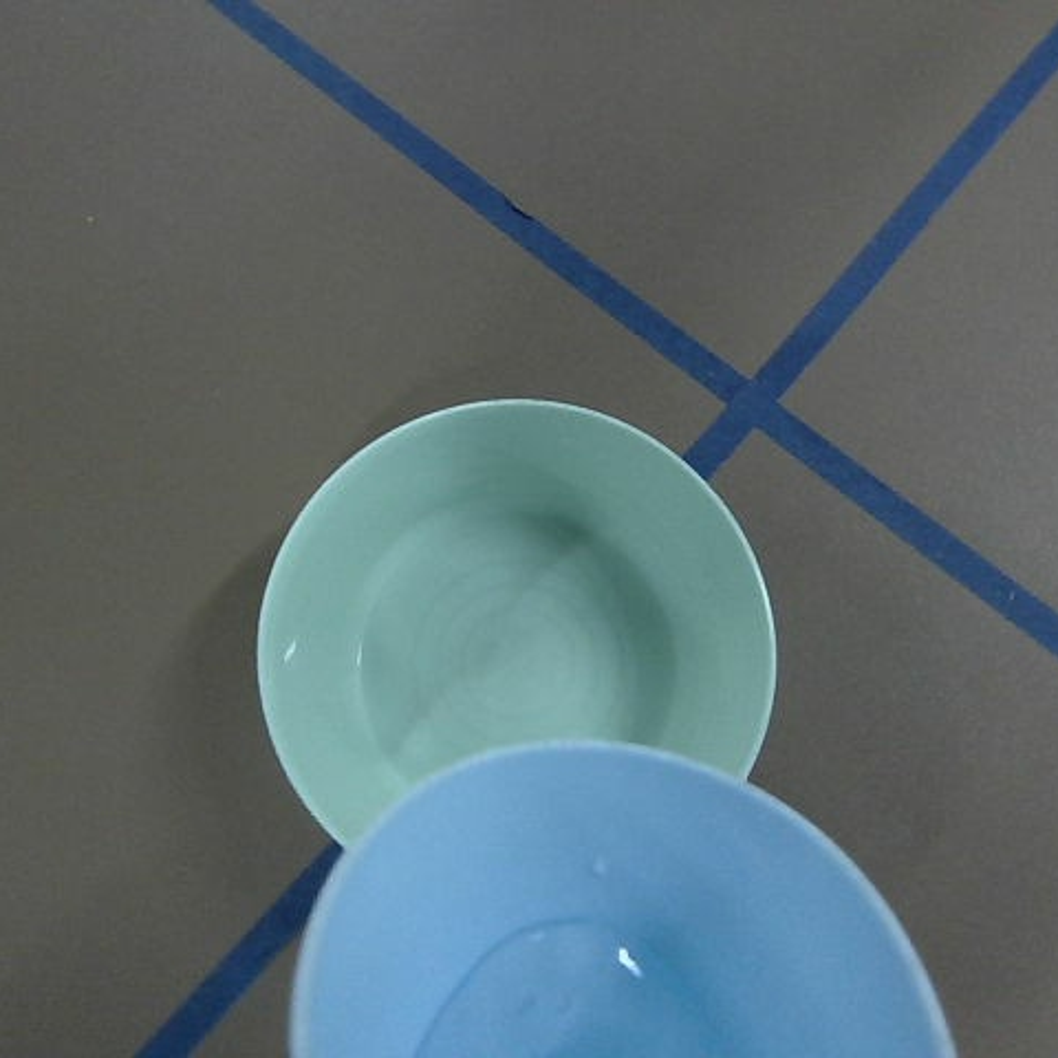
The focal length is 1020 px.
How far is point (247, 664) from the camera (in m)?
0.279
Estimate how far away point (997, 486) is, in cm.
28.2
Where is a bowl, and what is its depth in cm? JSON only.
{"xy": [514, 574], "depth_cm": 27.7}
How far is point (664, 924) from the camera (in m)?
0.184
